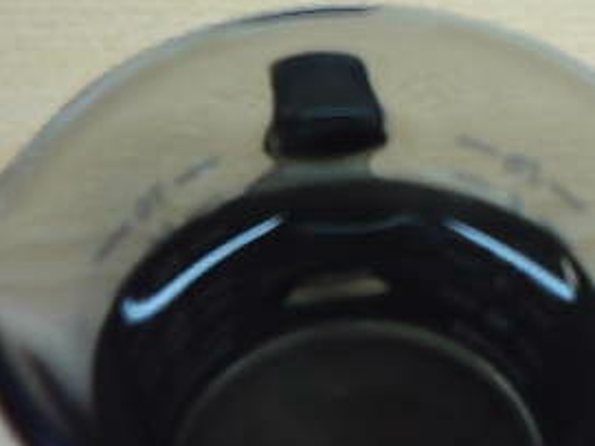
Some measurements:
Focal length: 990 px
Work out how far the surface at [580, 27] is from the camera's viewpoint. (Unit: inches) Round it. Approx. 8 in.
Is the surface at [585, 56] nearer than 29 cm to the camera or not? Yes.
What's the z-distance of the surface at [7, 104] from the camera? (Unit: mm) Approx. 187 mm.
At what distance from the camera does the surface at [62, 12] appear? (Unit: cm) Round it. Approx. 21 cm.
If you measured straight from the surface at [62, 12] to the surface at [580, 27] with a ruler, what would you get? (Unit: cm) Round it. Approx. 10 cm.
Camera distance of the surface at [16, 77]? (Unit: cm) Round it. Approx. 19 cm.
